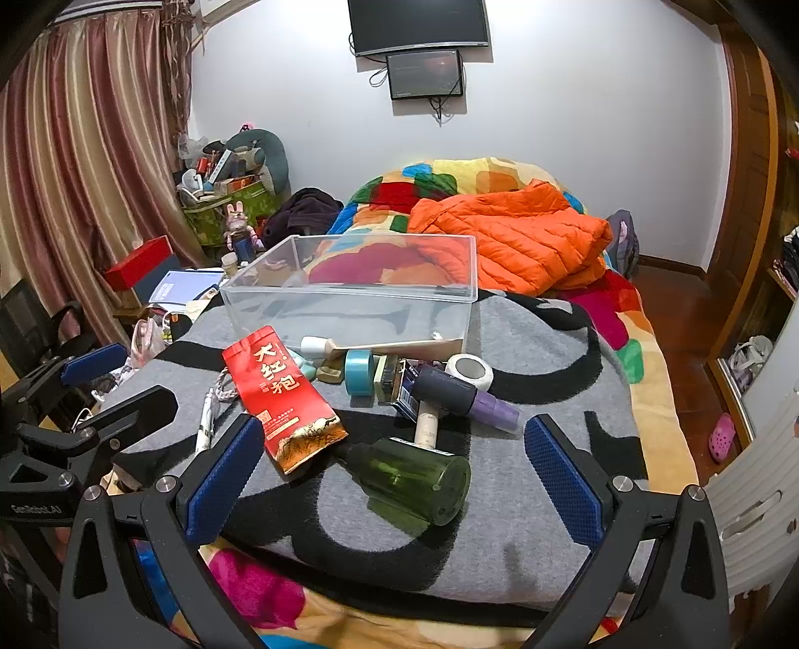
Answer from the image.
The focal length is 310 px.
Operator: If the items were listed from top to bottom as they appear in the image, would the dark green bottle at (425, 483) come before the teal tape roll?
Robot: no
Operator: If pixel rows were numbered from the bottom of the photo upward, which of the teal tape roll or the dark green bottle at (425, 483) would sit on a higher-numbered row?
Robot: the teal tape roll
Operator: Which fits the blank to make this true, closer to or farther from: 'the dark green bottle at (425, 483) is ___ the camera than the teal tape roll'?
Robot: closer to
